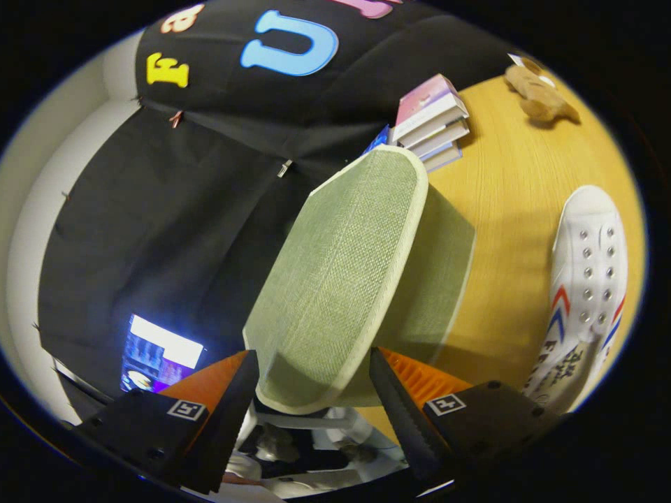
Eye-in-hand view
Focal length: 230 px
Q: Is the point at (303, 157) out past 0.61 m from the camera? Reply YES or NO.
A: YES
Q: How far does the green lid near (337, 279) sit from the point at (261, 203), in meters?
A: 0.933 m
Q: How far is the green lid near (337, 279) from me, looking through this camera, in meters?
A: 0.145 m
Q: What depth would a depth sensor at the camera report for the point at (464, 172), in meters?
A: 0.326 m
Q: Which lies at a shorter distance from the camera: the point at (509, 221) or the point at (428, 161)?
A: the point at (509, 221)
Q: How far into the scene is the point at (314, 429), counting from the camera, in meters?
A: 1.047 m
